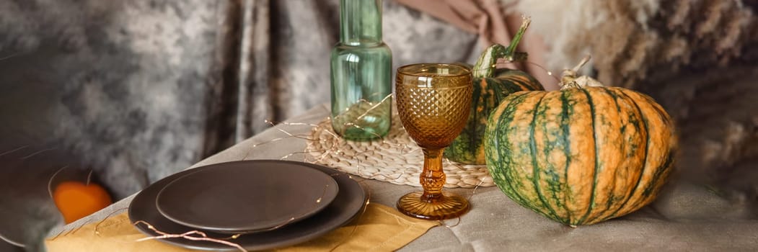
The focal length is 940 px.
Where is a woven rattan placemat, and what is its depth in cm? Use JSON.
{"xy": [386, 158], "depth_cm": 124.1}
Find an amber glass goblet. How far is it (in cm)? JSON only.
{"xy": [433, 130], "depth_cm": 101.7}
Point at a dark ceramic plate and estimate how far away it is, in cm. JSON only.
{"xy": [247, 196], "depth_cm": 99.6}
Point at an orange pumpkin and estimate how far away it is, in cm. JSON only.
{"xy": [79, 199], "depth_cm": 176.6}
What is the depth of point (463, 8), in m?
1.683
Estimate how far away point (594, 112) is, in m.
0.953
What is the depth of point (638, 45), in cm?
146.7
